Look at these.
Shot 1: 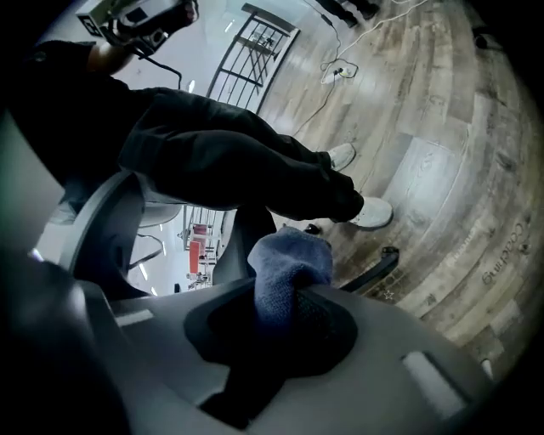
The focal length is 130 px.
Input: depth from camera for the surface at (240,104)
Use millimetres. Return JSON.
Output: {"result_mm": 1930}
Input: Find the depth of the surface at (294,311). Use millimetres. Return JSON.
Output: {"result_mm": 76}
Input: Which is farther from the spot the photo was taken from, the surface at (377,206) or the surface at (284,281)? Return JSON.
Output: {"result": "surface at (377,206)"}
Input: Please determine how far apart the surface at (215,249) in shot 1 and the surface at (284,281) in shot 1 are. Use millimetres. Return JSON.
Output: {"result_mm": 3933}
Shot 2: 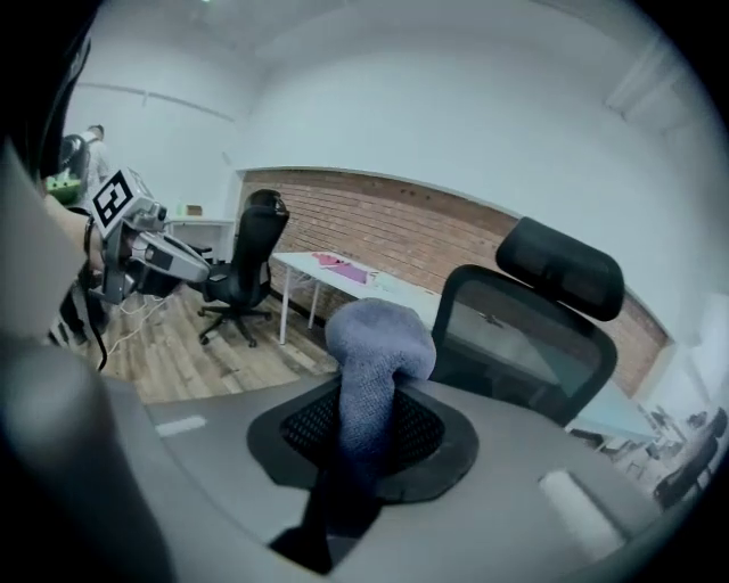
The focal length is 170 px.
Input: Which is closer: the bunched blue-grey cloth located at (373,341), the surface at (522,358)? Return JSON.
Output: {"result": "bunched blue-grey cloth located at (373,341)"}
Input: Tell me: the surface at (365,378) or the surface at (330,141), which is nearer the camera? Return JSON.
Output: {"result": "surface at (365,378)"}
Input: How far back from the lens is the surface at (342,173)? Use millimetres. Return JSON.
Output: {"result_mm": 1291}
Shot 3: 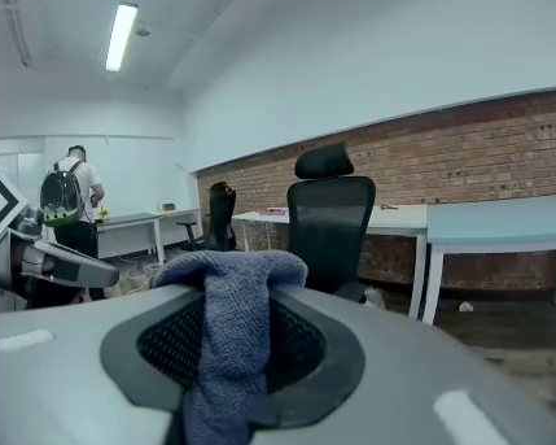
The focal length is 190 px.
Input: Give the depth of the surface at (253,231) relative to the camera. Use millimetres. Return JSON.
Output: {"result_mm": 2672}
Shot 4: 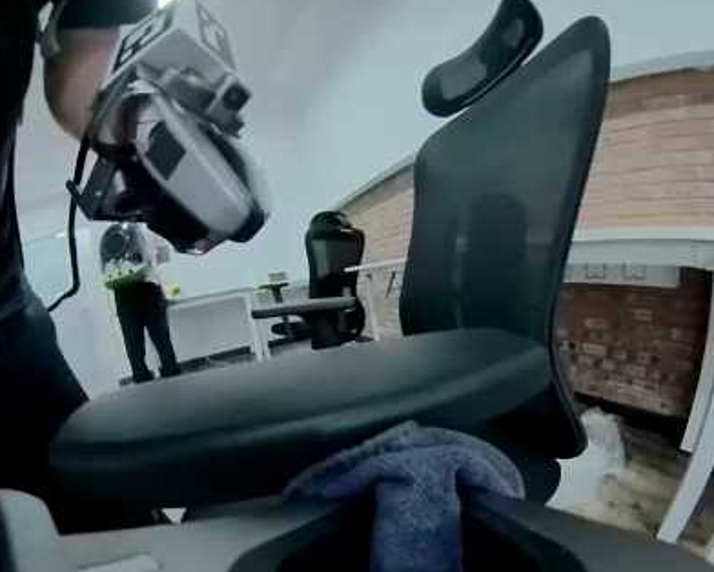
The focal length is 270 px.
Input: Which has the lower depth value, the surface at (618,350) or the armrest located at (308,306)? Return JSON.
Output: {"result": "armrest located at (308,306)"}
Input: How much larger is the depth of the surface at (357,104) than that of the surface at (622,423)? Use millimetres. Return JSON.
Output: {"result_mm": 1512}
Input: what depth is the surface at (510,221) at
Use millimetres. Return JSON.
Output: {"result_mm": 340}
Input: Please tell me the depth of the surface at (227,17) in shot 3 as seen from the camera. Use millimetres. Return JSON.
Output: {"result_mm": 1541}
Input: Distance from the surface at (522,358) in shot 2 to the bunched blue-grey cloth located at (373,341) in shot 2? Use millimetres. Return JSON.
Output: {"result_mm": 432}
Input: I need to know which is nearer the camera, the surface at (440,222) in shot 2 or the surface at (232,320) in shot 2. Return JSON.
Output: {"result": "surface at (440,222) in shot 2"}
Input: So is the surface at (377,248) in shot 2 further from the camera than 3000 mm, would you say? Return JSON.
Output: {"result": false}
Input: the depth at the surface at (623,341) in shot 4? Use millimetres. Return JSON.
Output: {"result_mm": 765}
